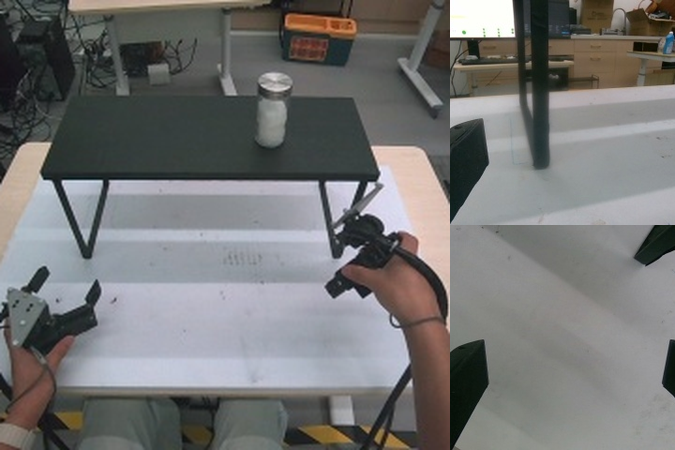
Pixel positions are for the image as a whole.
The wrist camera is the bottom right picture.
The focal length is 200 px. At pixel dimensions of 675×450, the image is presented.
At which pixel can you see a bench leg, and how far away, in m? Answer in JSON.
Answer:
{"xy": [667, 241], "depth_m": 0.151}

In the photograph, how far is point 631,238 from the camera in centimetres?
19.0

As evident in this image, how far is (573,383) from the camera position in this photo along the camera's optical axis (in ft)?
0.62

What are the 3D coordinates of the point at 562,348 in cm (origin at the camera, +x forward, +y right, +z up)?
(18.9, 0.0, -1.0)

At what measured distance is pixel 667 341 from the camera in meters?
0.20

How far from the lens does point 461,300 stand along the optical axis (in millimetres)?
181

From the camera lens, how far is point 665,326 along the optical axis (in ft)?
0.64

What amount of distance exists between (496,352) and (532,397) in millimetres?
52

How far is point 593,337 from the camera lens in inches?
7.49

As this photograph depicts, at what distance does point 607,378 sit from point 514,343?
9.3cm

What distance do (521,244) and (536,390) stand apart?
0.442 feet

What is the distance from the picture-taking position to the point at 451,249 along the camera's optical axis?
17.9 centimetres

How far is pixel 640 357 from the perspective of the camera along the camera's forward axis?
0.19 meters

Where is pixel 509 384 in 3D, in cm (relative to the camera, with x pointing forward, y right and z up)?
(18.7, -4.9, -4.4)

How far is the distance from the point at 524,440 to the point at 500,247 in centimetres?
17.9
